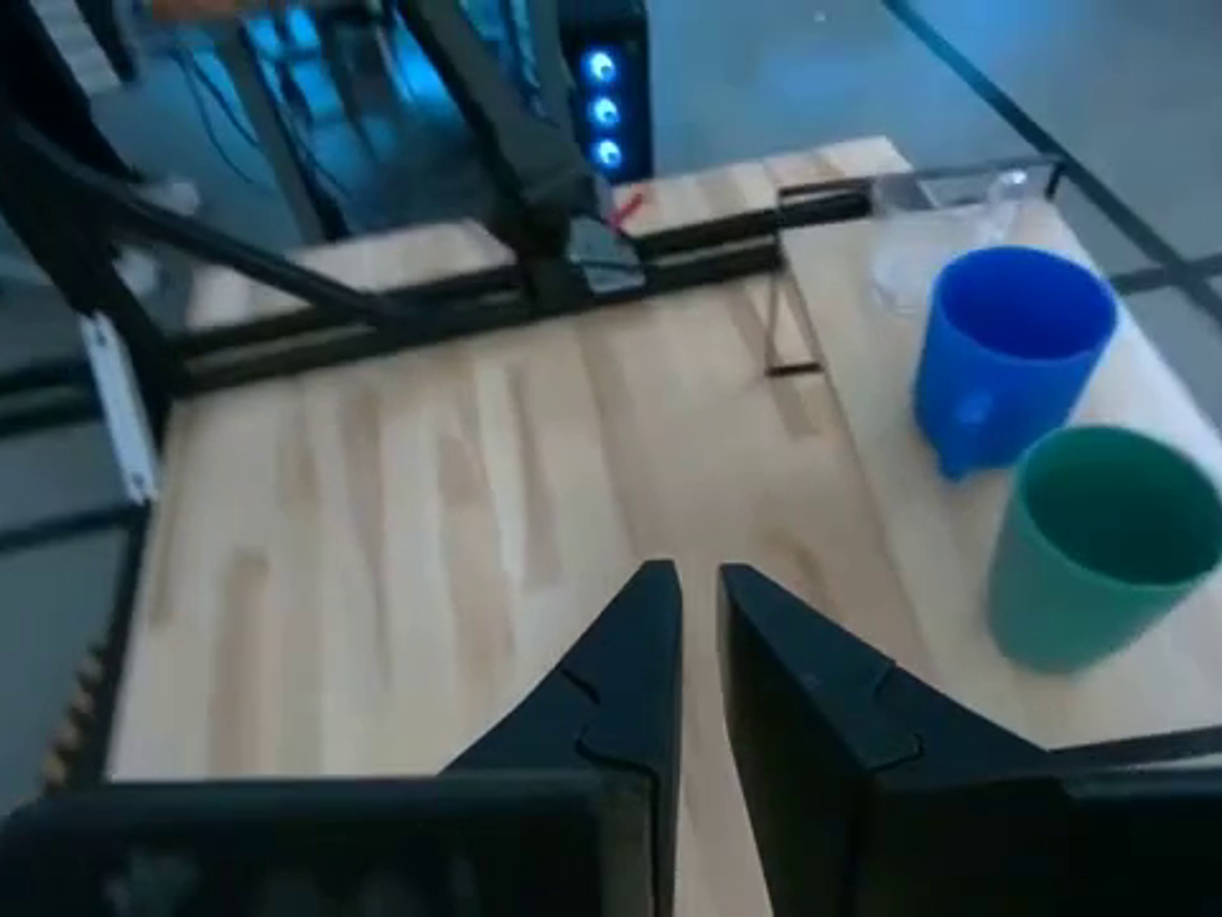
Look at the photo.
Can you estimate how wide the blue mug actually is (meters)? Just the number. 0.075
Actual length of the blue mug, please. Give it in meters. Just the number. 0.114
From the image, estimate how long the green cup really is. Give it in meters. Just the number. 0.107
